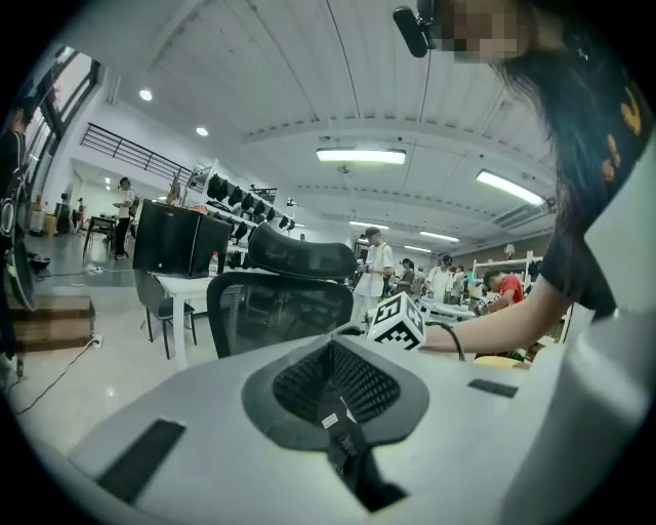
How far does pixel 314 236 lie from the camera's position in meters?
4.70

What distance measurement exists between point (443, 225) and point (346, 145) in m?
3.51

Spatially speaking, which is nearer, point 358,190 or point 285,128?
point 285,128

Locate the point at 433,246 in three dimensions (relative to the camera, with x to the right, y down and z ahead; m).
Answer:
(3.294, -0.469, 4.392)

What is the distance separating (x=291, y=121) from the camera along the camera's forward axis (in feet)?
5.42

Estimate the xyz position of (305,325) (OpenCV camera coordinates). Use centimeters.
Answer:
(-8.5, 23.1, 52.8)

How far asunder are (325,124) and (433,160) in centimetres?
158.9

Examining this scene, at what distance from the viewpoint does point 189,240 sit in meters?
0.85

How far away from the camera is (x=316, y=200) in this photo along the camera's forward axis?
163.01 inches

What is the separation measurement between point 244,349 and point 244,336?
0.04 meters

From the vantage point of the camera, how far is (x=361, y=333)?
0.915 ft

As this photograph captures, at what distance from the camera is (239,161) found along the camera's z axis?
7.426 feet

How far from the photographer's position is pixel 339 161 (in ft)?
7.94

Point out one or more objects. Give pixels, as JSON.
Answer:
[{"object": "thin dark strip", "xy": [343, 445]}]

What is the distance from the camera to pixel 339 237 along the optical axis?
4.53 metres

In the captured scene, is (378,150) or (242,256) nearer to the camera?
(378,150)

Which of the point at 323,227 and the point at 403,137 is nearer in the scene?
the point at 403,137

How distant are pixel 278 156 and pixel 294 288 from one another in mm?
2988
